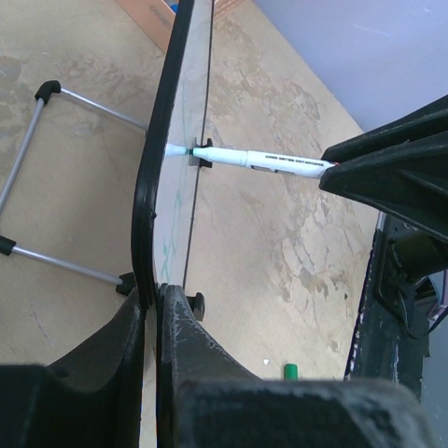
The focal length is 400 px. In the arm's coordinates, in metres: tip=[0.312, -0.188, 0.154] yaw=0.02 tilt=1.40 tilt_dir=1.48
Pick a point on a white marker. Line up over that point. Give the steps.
White marker: pixel (281, 163)
Spot straight below the gripper: (47, 366)
Offset right in the image ≈ 0.065 m
Offset up in the image ≈ 0.084 m
Image right, in the arm's axes = (cos(yaw), sin(yaw)) = (cos(0.02), sin(0.02)) = (1.000, 0.020)
Image up, in the arm's axes = (-sin(yaw), cos(yaw)) = (-0.020, 1.000)
Move = offset right × image right + offset up × image up = 0.065 × (1.000, 0.020) + 0.084 × (-0.020, 1.000) = (0.063, 0.085) m
Goal = tip + move = (0.312, -0.188) + (0.063, 0.085) = (0.375, -0.103) m
Distance to move = √(0.063² + 0.085²) = 0.106 m
Lined up to begin with (within 0.02 m)? 0.106 ≥ 0.02, so no
